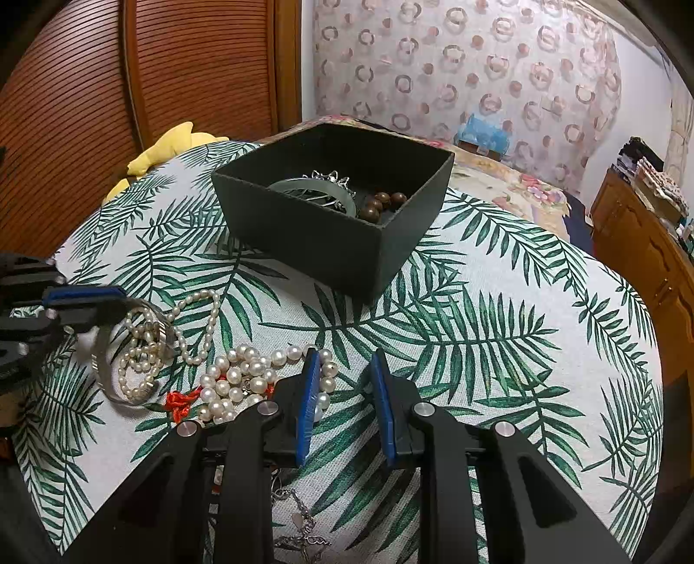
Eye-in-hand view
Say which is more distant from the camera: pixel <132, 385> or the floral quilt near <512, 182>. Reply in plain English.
Looking at pixel <132, 385> and the floral quilt near <512, 182>, the one further back is the floral quilt near <512, 182>.
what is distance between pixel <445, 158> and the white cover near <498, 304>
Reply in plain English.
The distance of pixel <445, 158> from the white cover near <498, 304> is about 0.115 m.
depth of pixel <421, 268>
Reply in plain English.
The distance from the camera to pixel <421, 268> is 0.173 m.
